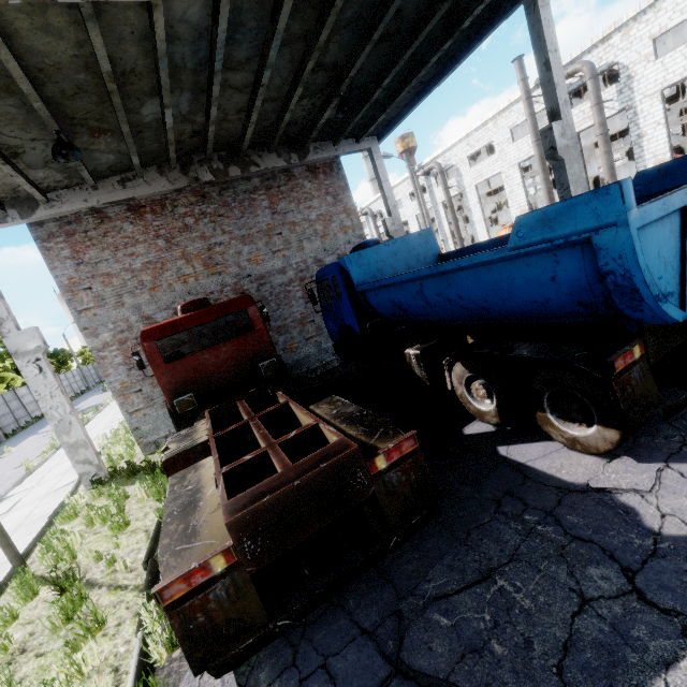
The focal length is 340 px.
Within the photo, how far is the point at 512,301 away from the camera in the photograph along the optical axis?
4.94 metres

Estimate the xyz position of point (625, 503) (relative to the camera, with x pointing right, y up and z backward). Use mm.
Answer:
(3065, -1746, -3736)

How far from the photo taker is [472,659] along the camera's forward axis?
2814 millimetres

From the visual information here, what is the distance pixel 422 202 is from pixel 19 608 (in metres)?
27.2

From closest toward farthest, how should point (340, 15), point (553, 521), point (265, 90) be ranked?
point (553, 521)
point (340, 15)
point (265, 90)

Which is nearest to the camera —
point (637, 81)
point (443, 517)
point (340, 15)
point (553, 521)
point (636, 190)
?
point (553, 521)

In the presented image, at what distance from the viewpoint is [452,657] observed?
2.86 metres

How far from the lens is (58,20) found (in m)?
5.21

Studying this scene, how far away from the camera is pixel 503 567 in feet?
11.6

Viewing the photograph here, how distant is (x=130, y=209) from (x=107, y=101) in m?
4.24

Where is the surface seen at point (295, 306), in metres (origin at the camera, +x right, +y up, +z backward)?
(-1.84, 1.43, -13.24)

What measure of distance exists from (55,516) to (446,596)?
9.52 metres

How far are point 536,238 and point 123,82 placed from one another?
8.31 metres

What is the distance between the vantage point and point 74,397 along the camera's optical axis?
45.7 m

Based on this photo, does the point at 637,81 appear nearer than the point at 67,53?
No

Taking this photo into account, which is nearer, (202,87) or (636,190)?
(636,190)

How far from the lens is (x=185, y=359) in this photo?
26.9ft

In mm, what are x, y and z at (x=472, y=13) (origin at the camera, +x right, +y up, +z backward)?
(2923, 7459, -7762)

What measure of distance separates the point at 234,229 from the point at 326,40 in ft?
20.8

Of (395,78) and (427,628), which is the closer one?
(427,628)

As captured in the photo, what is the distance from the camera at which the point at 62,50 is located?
5.70 metres

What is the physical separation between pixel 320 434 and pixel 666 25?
27.9 meters

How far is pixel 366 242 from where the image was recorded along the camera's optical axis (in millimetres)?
9641
